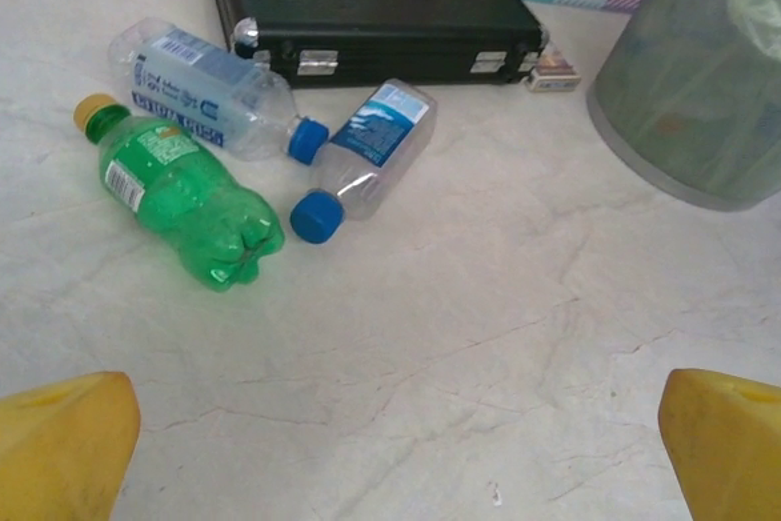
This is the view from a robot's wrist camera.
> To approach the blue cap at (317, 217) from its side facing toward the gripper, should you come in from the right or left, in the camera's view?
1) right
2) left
1) right
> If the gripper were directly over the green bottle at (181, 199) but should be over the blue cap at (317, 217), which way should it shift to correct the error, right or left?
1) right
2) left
1) right
